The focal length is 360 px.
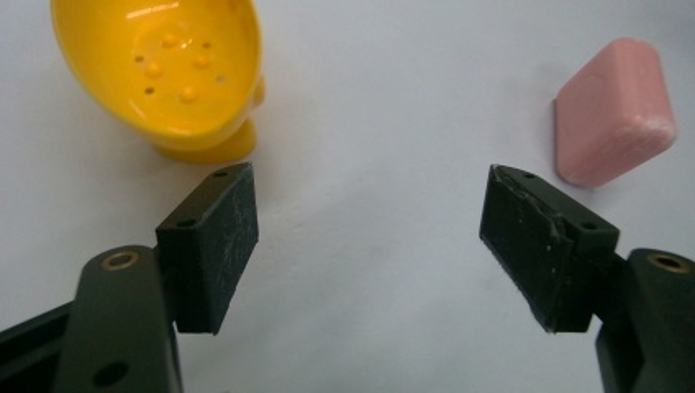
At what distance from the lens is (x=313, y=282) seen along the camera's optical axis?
15.7cm

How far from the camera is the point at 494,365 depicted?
0.506 ft

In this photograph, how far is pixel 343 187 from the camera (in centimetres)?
18.2

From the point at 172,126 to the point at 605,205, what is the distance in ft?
0.787

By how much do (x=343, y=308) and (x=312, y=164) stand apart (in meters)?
0.074

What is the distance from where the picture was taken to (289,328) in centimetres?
14.6

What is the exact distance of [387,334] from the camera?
152mm

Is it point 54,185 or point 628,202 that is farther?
point 628,202

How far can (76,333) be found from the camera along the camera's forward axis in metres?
0.054

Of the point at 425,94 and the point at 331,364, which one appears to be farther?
the point at 425,94

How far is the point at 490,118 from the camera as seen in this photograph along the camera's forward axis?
0.744 feet

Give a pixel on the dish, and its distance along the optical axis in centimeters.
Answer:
(166, 69), 16.7 centimeters

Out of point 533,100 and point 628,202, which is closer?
point 628,202

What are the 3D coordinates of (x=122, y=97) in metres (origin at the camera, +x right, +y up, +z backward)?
(-0.097, 0.043, -0.153)

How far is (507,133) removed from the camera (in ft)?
0.734

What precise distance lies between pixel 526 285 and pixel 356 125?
138mm

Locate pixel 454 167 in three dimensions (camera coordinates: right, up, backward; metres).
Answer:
(0.061, 0.016, -0.202)

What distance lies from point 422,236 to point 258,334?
8.8 cm
